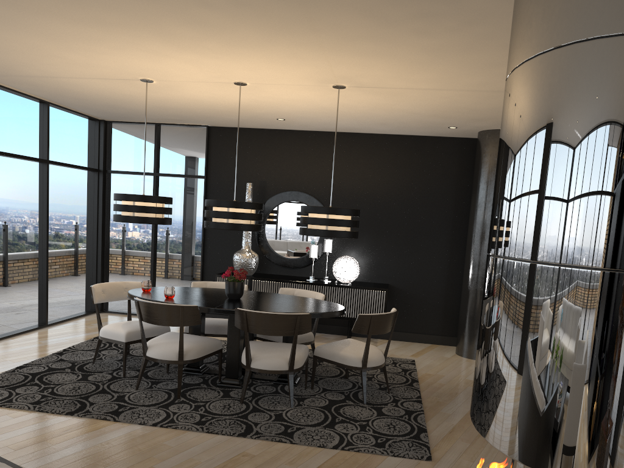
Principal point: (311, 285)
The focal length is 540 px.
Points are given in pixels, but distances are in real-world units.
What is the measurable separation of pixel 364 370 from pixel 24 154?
15.1 feet

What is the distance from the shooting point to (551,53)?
1499 millimetres

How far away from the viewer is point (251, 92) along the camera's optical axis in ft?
17.1

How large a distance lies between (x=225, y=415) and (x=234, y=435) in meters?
0.37

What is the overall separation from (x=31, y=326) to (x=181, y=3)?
4.84 m

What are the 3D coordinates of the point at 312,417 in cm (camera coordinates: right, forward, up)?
(1, 424, -104)

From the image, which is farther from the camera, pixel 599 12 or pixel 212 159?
pixel 212 159

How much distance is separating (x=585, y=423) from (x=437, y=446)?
2.55 m

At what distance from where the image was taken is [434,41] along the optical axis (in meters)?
3.42

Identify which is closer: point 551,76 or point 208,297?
point 551,76

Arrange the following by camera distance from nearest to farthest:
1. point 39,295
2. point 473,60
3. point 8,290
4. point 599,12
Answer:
point 599,12 → point 473,60 → point 8,290 → point 39,295

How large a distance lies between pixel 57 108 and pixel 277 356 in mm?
4547

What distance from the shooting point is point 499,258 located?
5.63 feet

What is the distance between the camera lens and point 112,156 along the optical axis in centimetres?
763

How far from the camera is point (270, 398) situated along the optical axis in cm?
460

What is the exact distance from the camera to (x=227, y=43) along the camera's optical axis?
12.3 ft

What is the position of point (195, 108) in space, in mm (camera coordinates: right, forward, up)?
(-1351, 6226, 2046)

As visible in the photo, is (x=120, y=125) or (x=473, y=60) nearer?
(x=473, y=60)

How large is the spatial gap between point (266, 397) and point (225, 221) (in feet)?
5.23

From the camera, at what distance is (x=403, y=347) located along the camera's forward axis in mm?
6940

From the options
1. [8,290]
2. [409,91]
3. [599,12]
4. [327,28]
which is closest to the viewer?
[599,12]

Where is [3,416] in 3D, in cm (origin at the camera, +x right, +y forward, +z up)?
(-223, 389, -95)

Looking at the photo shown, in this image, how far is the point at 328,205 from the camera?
727 centimetres
